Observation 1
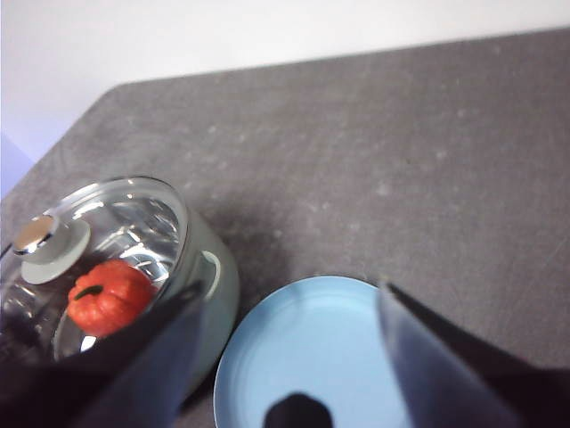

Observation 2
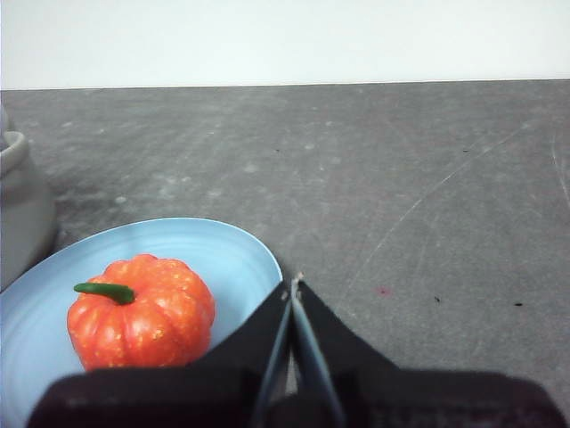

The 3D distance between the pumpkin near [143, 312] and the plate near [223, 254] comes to 5 inches.
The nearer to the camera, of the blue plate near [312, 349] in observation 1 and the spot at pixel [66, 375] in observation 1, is the spot at pixel [66, 375] in observation 1.
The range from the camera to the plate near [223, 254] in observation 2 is 13 inches.
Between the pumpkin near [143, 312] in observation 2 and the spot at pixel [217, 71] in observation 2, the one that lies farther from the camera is the spot at pixel [217, 71] in observation 2.
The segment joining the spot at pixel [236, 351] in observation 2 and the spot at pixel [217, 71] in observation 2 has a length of 30 inches.
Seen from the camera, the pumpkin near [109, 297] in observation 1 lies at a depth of 15 inches.
